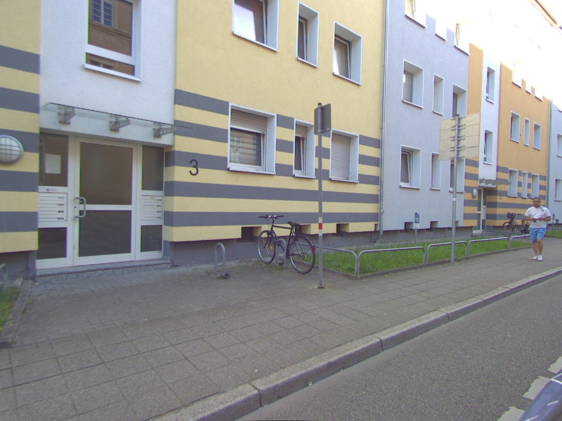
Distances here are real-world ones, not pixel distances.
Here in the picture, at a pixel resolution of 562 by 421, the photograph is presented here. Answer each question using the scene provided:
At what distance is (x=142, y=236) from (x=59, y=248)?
1.33 meters

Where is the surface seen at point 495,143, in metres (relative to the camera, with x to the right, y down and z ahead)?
(9.94, -3.00, 16.13)

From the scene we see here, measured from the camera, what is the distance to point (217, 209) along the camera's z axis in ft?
23.5

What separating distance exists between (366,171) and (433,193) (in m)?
3.97

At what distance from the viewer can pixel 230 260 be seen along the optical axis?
738 cm

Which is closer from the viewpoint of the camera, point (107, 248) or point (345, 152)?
point (107, 248)

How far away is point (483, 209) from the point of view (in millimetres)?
16514

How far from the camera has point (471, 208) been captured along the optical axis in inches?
582

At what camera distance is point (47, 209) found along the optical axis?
561cm

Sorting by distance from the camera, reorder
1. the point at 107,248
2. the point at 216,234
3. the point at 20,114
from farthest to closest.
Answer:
the point at 216,234
the point at 107,248
the point at 20,114

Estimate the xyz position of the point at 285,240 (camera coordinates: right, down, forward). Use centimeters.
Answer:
(9, 57, 699)

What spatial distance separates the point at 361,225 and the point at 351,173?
1532 mm

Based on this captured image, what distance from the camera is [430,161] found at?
12628 mm

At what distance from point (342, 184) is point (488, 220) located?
1098 centimetres

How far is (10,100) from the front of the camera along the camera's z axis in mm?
4883

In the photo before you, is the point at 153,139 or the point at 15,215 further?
the point at 153,139

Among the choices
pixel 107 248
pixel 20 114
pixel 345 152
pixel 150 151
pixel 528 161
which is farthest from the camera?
pixel 528 161

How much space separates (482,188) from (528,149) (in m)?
4.85

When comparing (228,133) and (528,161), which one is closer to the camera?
(228,133)

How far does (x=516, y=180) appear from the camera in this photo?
1823 cm

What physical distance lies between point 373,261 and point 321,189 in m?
2.64

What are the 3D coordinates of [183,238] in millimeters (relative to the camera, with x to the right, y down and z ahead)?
(-1858, 512, 6675)

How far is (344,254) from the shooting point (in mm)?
7837
